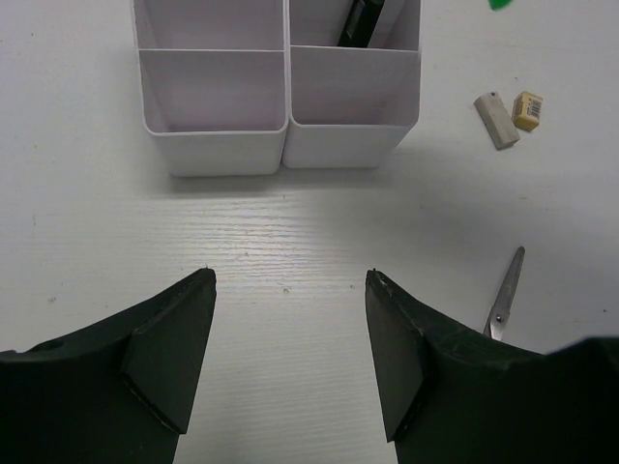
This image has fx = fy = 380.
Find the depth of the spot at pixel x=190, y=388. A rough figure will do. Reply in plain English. The z-distance from the camera to the spot at pixel x=190, y=388 is 5 in.
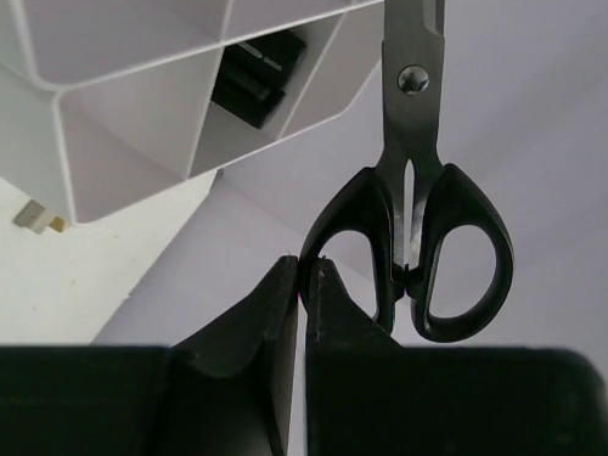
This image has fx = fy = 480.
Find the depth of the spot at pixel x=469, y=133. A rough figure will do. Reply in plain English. The z-distance from the camera to the spot at pixel x=469, y=133 is 26 in.
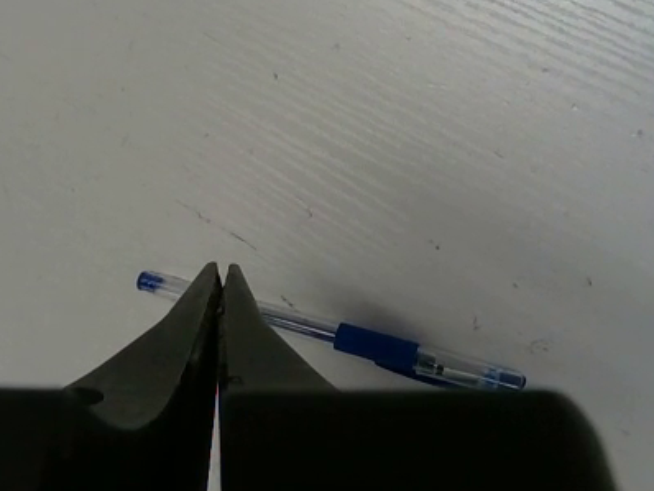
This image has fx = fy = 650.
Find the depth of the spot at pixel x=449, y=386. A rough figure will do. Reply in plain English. The z-distance from the camera to the spot at pixel x=449, y=386 is 9 in.
